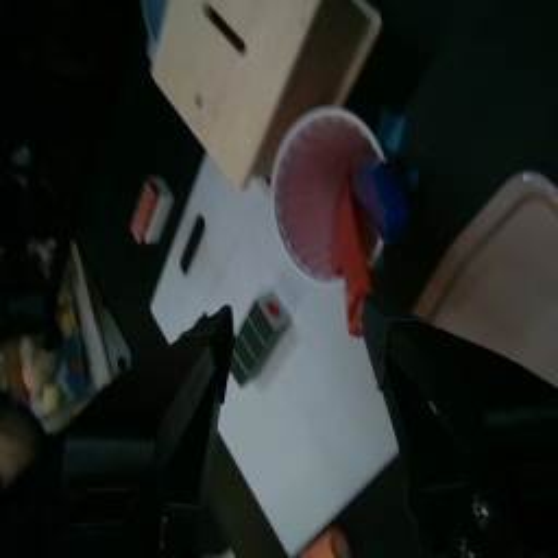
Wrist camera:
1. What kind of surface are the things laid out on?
A dark surface, partly covered by a white board
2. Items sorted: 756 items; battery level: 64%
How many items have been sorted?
756 items have been sorted.
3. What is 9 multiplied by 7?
63
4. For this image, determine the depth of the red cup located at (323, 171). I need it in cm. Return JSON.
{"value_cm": 30}
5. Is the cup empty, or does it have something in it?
It has something in it
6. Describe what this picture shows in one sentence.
A dim view past black gripper fingers shows a white board with a green block on it, a pinkish cup holding red and blue items, a wooden box with a slot, and a pale tray on a dark surface.
